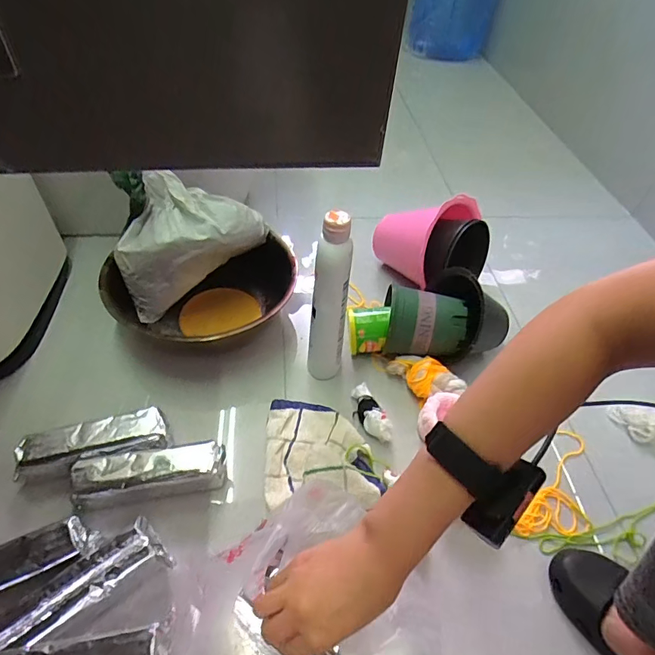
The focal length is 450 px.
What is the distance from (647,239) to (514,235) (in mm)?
279

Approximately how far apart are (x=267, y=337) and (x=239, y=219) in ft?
0.597

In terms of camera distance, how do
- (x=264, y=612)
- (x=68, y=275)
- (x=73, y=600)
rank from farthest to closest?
(x=68, y=275), (x=73, y=600), (x=264, y=612)

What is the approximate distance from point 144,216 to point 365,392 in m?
0.401

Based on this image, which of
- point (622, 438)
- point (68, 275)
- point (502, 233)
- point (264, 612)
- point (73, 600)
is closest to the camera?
point (264, 612)

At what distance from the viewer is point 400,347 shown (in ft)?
2.159

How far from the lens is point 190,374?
2.216 feet

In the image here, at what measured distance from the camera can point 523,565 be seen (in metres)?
0.501

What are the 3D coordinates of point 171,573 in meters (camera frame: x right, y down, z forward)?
(-0.169, 0.266, 0.470)

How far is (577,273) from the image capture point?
3.402 ft

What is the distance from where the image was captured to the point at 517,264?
3.363 feet

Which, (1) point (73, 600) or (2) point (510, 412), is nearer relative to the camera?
(2) point (510, 412)

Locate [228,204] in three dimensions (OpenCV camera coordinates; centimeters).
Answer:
(-14.6, -18.1, 66.7)

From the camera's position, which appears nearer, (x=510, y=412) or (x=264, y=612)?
(x=510, y=412)

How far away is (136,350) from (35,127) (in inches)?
15.58

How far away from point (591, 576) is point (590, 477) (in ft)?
0.554

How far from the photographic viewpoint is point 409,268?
816mm

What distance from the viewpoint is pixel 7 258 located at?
627mm

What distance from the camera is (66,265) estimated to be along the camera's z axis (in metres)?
0.770

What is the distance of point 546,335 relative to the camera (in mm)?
302

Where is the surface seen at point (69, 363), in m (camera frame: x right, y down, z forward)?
(-0.393, 0.055, 0.675)

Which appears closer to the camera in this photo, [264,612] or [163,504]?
[264,612]

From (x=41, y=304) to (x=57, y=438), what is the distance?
267 mm
